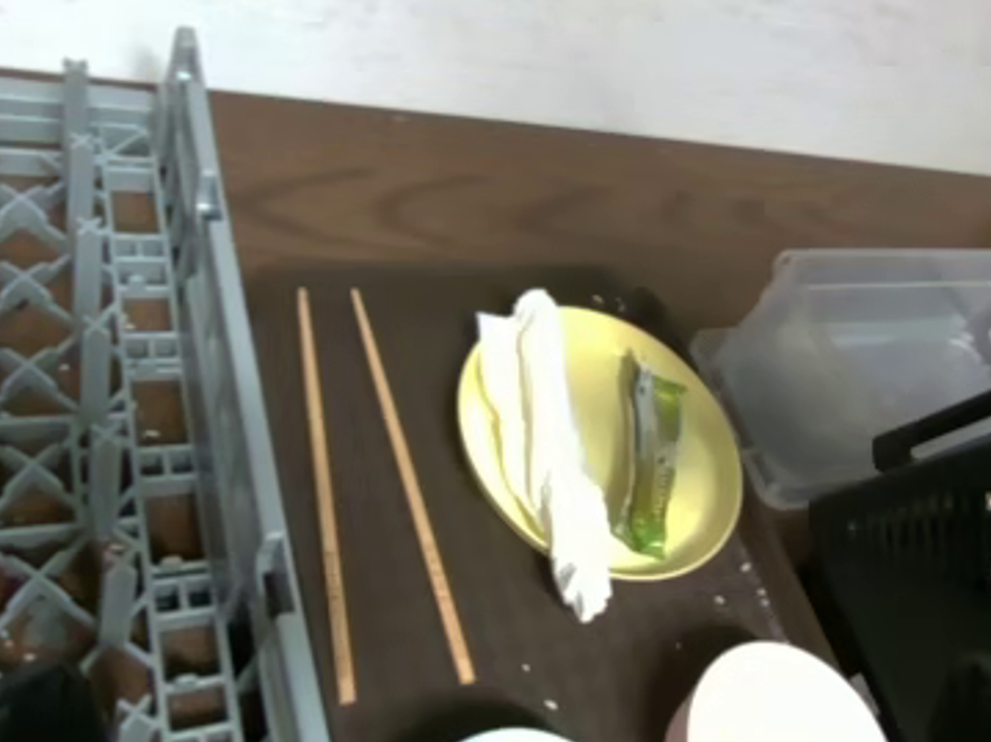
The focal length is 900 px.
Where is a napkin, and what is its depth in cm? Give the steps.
Location: (550, 484)
Opposite edges: (505, 469), (582, 449)
Span in pixels = sqrt((582 - 505)**2 + (469 - 449)**2) = 80 px
Real span ~ 4.4 cm
Distance from the camera = focal length * real span / span in pixels = 900 * 4.4 / 80 = 49.5 cm
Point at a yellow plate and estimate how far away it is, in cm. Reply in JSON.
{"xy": [600, 335], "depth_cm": 58.5}
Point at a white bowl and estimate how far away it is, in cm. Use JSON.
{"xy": [771, 718], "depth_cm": 46.6}
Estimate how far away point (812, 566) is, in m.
0.56
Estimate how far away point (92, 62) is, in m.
0.55
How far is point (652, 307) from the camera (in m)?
0.63
